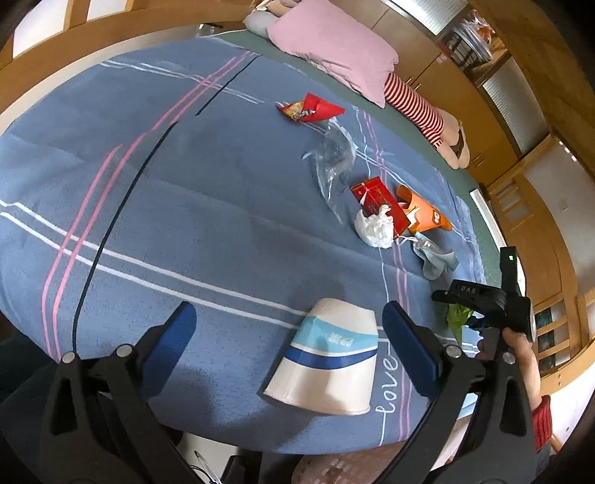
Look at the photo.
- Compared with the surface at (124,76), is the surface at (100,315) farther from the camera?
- no
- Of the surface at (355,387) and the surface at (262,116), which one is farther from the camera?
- the surface at (262,116)
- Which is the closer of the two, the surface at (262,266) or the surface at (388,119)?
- the surface at (262,266)
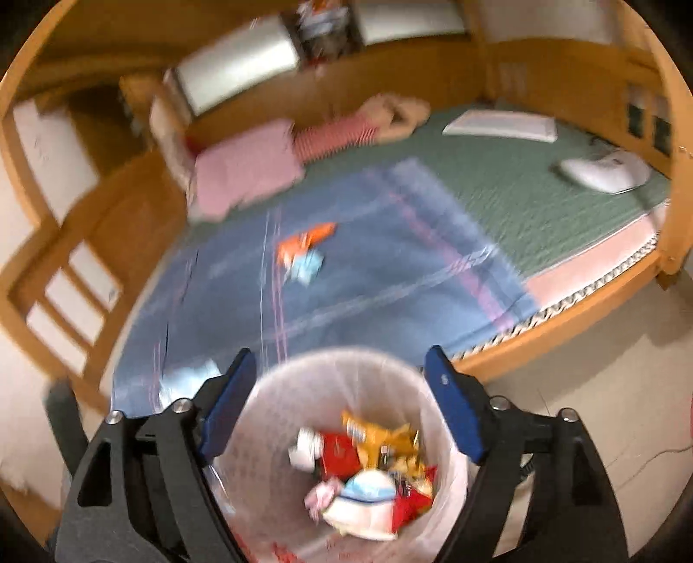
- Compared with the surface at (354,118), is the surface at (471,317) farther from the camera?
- no
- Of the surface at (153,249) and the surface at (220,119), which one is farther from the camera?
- the surface at (220,119)
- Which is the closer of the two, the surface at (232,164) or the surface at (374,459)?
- the surface at (374,459)
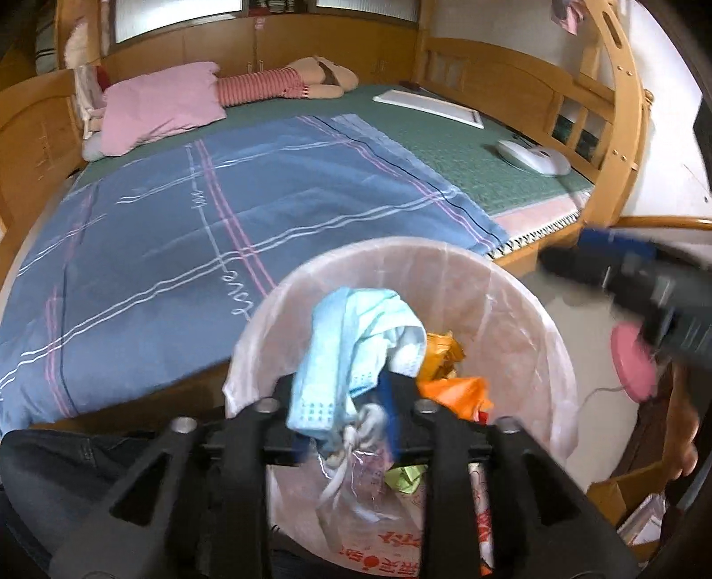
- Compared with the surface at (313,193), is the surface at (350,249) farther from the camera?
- no
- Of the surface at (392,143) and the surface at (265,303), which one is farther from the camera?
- the surface at (392,143)
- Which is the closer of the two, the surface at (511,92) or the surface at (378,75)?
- the surface at (511,92)
